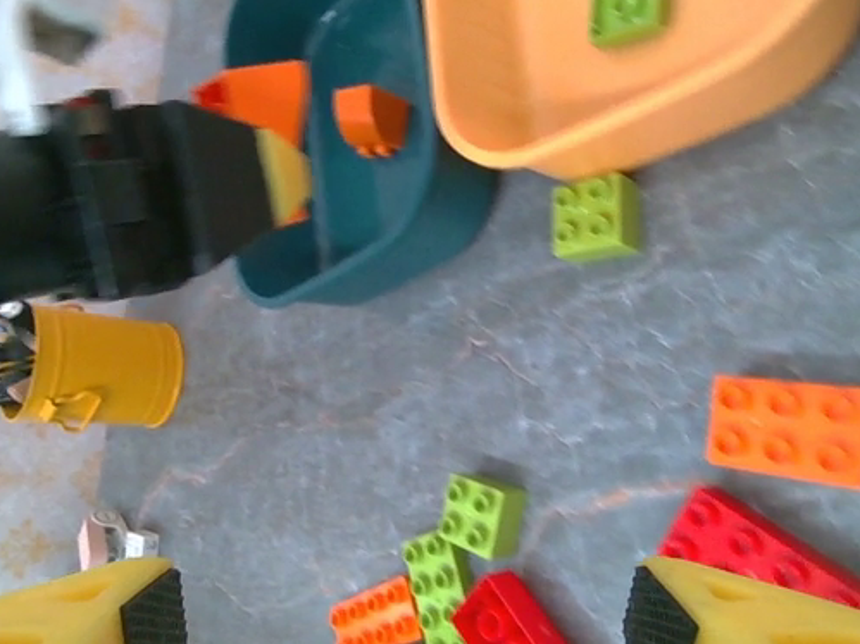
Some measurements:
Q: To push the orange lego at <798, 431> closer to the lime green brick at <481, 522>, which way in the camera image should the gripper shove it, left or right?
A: left
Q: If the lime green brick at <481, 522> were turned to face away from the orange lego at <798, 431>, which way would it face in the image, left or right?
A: left
